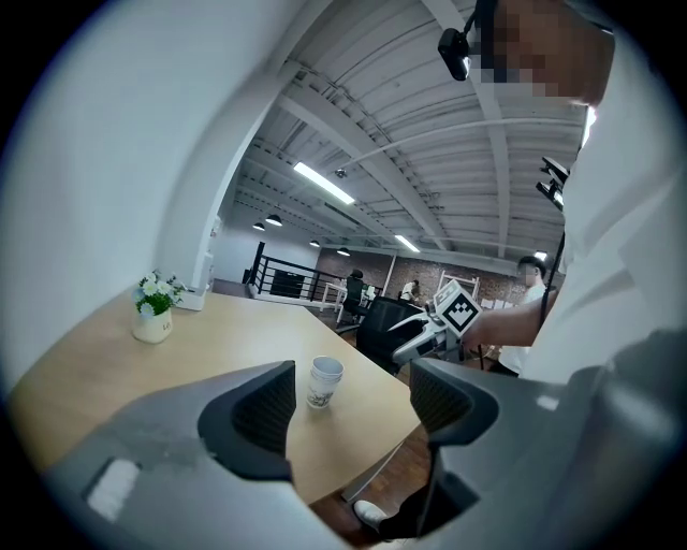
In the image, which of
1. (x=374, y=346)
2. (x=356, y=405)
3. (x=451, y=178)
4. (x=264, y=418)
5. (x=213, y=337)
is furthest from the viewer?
(x=451, y=178)

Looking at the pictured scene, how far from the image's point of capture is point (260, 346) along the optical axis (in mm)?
502

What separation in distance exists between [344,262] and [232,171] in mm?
4050

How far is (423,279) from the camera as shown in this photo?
13.519 feet

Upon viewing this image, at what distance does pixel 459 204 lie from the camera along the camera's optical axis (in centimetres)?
232.5

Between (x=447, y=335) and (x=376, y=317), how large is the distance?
1.113m

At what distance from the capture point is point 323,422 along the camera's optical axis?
0.928 ft

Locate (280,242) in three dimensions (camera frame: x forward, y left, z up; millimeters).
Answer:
(4394, 1860, 994)

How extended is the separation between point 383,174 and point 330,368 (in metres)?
2.338

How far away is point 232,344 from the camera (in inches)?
17.66

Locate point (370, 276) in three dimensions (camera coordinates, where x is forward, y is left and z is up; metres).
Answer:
(4.829, -0.753, 0.010)

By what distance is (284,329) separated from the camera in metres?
0.702

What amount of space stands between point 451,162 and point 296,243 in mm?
4045

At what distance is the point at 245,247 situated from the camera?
4.291 meters

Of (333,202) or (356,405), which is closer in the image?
(356,405)

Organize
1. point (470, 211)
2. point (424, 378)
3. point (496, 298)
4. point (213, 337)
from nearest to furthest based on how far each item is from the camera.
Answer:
point (424, 378), point (213, 337), point (470, 211), point (496, 298)

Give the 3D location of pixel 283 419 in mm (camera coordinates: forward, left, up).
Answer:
(84, 41, -95)

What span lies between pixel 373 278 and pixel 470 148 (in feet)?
12.698

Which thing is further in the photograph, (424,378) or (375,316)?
(375,316)

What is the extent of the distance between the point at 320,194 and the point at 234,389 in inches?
157.41

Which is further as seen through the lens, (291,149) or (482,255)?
(482,255)

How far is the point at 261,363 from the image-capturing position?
0.417 metres

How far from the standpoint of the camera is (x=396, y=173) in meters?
2.089
